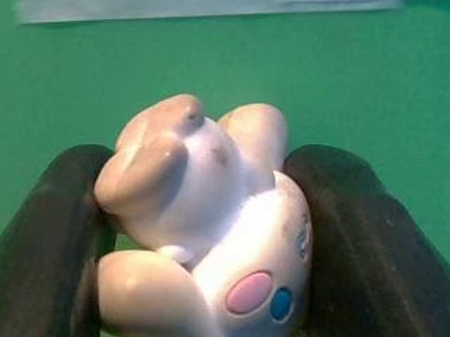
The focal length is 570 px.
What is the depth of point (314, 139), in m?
0.104
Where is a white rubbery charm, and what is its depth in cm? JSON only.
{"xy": [193, 185], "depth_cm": 7.7}
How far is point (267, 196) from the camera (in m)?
0.083
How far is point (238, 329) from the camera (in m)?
0.075
